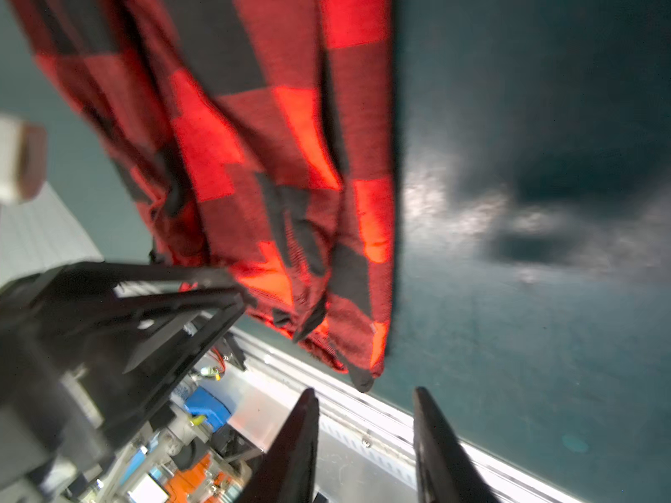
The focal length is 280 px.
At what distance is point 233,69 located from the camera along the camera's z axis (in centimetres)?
11.4

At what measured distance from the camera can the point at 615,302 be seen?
8.8 cm

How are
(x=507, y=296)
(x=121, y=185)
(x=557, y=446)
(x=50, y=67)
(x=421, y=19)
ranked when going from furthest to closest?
(x=121, y=185) > (x=50, y=67) > (x=557, y=446) > (x=507, y=296) > (x=421, y=19)

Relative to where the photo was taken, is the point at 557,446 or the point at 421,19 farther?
the point at 557,446

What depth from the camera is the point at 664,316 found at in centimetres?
8.2

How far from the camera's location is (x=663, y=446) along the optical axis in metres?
0.105

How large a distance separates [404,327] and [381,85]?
0.387 ft

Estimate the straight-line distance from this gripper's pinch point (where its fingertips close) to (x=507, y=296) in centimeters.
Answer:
7.3

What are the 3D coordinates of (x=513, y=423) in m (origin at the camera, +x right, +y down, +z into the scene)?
(0.098, 0.089, 0.150)

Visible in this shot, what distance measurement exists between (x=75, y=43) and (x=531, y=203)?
0.682 feet

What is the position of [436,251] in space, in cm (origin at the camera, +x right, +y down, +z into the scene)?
(4.4, 0.0, 12.0)

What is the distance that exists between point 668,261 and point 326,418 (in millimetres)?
314

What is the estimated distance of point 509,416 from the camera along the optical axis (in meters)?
0.149

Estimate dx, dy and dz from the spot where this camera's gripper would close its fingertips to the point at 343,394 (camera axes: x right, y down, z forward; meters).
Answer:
(0.002, 0.074, 0.167)

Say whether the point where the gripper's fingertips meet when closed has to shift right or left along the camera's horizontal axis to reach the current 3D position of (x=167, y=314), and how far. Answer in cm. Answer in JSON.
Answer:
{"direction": "left", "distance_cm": 9.0}

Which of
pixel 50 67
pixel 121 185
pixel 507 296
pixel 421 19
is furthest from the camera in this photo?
pixel 121 185

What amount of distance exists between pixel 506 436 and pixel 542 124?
16.5 centimetres

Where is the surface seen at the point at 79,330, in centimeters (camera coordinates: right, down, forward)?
(-10.7, 3.1, 12.9)

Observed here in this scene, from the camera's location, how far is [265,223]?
0.154 metres

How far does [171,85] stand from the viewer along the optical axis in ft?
0.444

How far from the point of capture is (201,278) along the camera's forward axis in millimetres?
163

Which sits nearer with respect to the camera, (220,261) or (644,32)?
(644,32)

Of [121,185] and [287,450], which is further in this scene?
[121,185]

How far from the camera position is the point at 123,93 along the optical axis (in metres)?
0.141

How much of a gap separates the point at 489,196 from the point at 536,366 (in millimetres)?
80

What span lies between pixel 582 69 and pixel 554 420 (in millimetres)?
145

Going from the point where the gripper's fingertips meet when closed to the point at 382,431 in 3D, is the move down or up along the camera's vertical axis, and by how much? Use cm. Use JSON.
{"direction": "down", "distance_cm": 10.3}
